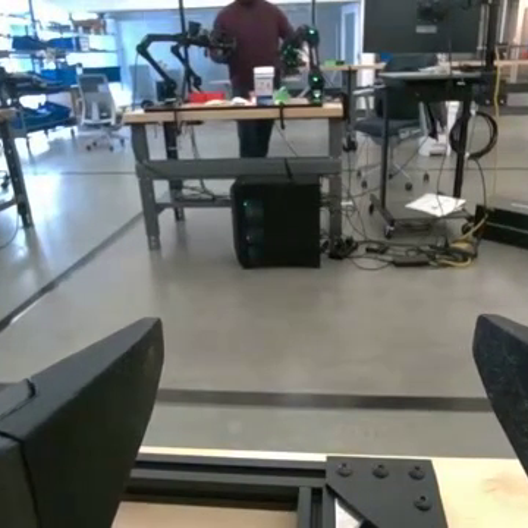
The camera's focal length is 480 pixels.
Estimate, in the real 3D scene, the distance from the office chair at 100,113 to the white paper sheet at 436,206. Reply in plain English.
The direct distance between the office chair at 100,113 and the white paper sheet at 436,206 works out to 336.1cm.
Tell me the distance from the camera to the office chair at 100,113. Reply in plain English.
The office chair at 100,113 lies at roughly 441.9cm from the camera.
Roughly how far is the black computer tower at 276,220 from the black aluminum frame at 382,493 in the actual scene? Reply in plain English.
The actual distance between the black computer tower at 276,220 and the black aluminum frame at 382,493 is close to 179.9cm.
